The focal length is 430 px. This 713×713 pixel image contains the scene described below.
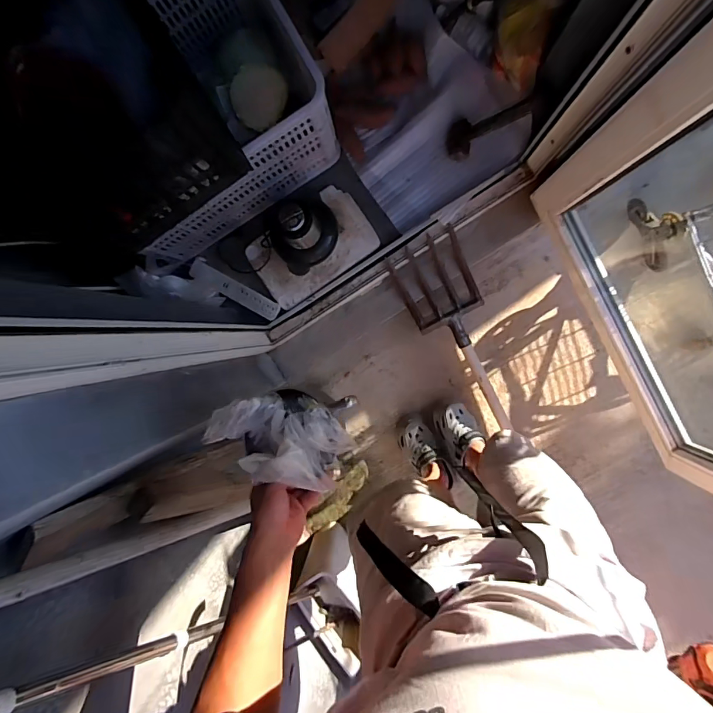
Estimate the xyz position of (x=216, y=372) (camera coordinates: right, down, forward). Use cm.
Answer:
(-27.5, 3.0, 84.7)

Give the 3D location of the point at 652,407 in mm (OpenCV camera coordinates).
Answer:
(707, 121, 1035)

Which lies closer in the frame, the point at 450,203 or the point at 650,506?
the point at 450,203

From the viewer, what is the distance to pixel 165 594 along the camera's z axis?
74.6 centimetres

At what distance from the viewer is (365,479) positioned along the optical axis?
4.225 feet

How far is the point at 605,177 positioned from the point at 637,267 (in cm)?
55.1

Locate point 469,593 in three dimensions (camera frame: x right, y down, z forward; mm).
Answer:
(118, 246, 449)

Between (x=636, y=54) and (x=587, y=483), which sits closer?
(x=636, y=54)

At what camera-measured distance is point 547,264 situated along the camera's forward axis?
122.9 centimetres

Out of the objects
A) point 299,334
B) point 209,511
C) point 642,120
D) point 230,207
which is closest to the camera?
point 642,120

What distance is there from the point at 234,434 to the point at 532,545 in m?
0.380

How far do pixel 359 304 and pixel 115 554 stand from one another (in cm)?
77.6

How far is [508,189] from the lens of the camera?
3.612ft

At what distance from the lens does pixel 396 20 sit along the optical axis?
3.410ft

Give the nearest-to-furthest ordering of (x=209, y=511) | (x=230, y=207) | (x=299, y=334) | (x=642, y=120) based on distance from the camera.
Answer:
(x=642, y=120) → (x=209, y=511) → (x=230, y=207) → (x=299, y=334)

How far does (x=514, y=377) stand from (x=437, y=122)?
71.5 cm

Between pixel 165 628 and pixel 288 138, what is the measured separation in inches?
37.43

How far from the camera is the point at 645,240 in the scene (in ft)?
3.824

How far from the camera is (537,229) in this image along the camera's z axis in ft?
3.855

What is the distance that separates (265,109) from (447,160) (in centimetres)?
45.2

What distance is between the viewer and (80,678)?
1.723 feet

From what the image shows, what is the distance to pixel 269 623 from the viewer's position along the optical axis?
1.517 ft

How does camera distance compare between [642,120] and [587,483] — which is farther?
[587,483]
